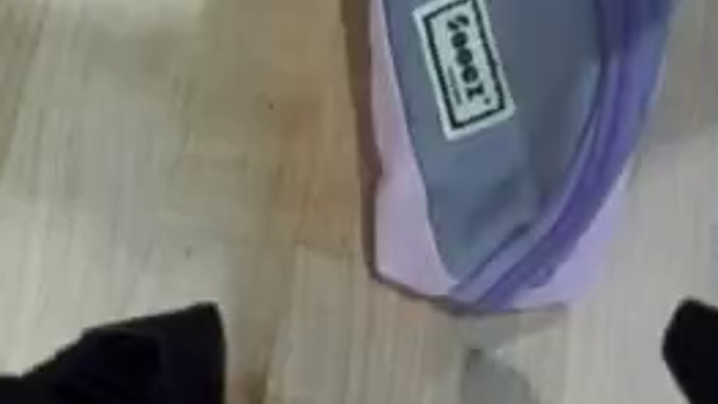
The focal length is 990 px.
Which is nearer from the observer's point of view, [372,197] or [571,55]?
[571,55]

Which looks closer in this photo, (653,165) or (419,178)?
(419,178)

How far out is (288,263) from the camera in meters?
0.305

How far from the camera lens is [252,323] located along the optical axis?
0.296 meters

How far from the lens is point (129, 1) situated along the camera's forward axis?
316 mm

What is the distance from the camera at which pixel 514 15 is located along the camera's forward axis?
269 millimetres

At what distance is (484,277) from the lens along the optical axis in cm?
28.1

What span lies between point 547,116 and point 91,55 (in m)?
0.140

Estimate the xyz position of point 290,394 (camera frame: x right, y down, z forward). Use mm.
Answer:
(-20, 57, 293)

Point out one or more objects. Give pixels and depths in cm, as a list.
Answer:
- bag (525, 20): 26.6 cm

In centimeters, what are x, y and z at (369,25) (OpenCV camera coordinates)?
(0.3, -5.4, 31.5)

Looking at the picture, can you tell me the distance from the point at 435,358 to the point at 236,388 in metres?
0.063

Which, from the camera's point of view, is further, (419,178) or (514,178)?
(419,178)

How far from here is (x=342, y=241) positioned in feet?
1.023

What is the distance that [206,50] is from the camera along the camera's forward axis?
31.8 centimetres

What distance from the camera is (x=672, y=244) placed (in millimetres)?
343

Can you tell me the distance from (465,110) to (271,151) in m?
0.067
